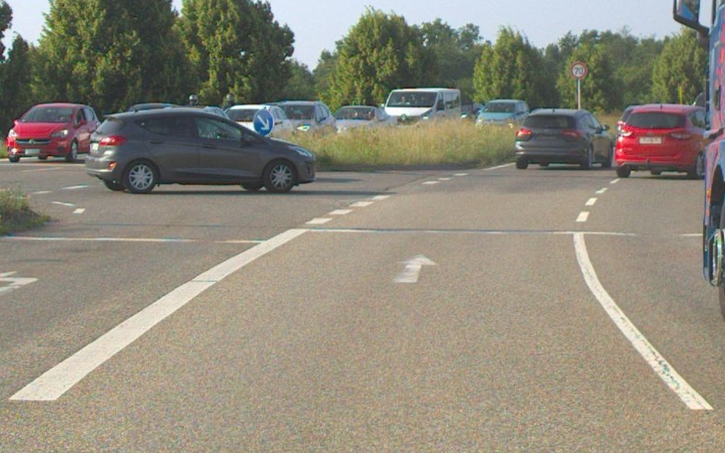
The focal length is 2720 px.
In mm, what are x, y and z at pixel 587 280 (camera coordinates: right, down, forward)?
(2001, 477, 24341)

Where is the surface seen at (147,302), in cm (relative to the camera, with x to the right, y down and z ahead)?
(-169, 59, 2137)

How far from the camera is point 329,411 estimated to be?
1392 centimetres

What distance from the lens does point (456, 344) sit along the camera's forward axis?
18028 millimetres

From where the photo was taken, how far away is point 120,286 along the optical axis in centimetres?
2330

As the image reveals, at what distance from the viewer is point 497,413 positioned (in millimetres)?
13903

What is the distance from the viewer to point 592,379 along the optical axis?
15759mm

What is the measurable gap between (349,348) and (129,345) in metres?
1.44

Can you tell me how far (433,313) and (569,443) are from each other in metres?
7.90

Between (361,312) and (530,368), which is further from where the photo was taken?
(361,312)

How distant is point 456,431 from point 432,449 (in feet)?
1.56

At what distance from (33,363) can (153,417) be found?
2.85m

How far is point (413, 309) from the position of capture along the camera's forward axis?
69.0 feet

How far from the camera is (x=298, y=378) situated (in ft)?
51.1

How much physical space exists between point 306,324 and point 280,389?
434cm

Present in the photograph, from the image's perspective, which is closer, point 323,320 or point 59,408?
point 59,408

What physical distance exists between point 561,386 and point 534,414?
1.39 metres

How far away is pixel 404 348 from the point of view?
689 inches

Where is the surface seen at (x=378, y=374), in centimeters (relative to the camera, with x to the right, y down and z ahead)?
(9, 86, 1587)

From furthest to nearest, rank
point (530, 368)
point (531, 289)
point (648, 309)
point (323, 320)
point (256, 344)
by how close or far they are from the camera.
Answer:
1. point (531, 289)
2. point (648, 309)
3. point (323, 320)
4. point (256, 344)
5. point (530, 368)

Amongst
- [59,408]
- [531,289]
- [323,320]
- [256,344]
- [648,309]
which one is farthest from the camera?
[531,289]

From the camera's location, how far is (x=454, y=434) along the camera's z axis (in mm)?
13000

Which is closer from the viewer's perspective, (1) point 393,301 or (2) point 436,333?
(2) point 436,333
